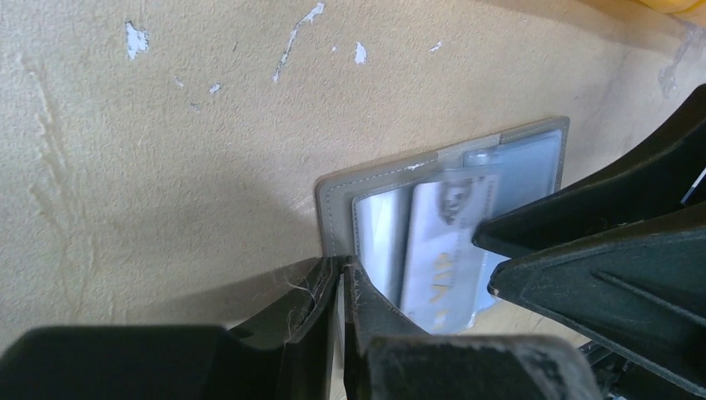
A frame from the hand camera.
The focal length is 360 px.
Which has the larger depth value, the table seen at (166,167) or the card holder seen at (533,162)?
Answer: card holder
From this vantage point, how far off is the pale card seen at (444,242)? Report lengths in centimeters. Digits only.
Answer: 18
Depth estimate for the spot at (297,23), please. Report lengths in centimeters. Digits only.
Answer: 12
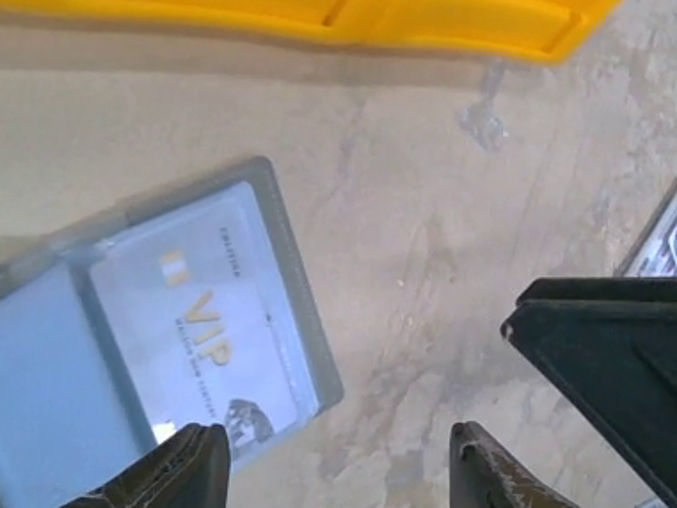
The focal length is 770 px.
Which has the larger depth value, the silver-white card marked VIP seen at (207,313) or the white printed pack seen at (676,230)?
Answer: white printed pack
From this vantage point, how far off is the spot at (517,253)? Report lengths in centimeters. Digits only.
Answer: 39
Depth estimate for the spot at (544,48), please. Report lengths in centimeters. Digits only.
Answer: 33
